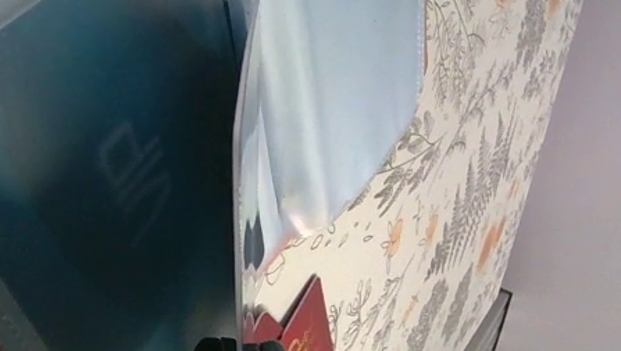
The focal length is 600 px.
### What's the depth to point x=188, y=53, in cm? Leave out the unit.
9.4

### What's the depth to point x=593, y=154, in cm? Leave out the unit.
63.7

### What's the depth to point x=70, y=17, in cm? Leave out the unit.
7.2

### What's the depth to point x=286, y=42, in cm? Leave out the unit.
12.2

